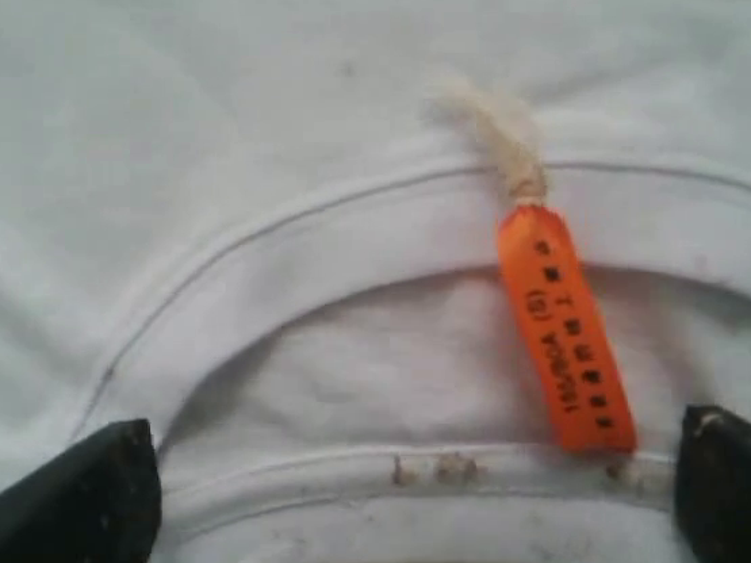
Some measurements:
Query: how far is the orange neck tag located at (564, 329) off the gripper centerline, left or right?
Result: Just about 2.4 cm to the right.
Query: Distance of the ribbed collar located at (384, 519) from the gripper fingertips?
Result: It measures 1.6 cm.
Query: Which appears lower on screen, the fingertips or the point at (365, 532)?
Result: The point at (365, 532) is lower in the image.
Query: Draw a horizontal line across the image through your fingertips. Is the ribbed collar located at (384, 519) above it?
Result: No.
